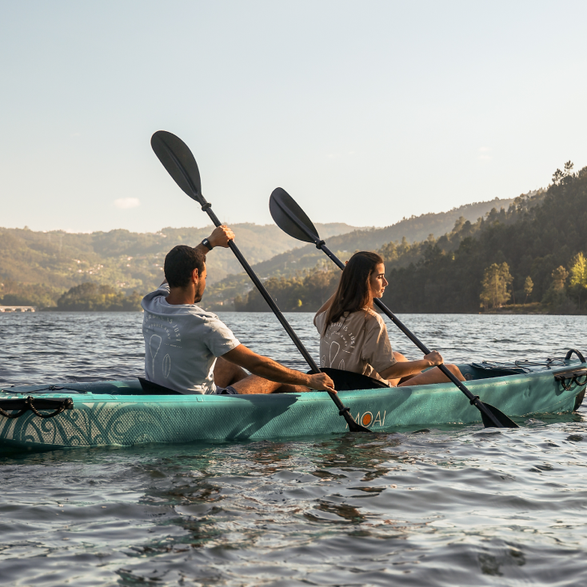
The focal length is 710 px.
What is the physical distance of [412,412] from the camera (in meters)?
7.13

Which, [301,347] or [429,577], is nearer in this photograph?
[429,577]

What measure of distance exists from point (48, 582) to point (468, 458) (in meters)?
3.83

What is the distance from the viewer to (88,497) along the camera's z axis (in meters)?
4.40

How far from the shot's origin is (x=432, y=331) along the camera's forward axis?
3893 centimetres

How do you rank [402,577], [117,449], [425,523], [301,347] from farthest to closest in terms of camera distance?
[301,347] > [117,449] > [425,523] > [402,577]

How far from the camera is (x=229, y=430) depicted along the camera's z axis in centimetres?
609

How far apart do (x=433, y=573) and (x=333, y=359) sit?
3514mm

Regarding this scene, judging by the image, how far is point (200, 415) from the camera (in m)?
5.89

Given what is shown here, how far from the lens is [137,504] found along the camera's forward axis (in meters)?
4.27

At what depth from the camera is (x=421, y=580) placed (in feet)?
10.6

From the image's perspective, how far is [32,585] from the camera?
3.02 metres

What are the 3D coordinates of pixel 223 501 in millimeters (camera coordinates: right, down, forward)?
(-429, 1270, 4374)

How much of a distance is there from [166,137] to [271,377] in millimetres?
3821

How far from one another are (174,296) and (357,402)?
2.19 m

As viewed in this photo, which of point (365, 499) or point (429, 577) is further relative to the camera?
point (365, 499)

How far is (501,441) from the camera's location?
6.85 meters

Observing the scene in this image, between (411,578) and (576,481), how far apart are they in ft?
8.01

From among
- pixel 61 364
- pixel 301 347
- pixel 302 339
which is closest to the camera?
pixel 301 347

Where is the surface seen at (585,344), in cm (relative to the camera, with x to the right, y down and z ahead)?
(1027, 178, 2567)

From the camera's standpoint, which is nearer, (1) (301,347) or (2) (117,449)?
(2) (117,449)

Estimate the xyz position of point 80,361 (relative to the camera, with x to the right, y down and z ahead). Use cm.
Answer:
(-480, 154, 1590)

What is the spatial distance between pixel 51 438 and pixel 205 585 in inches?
112
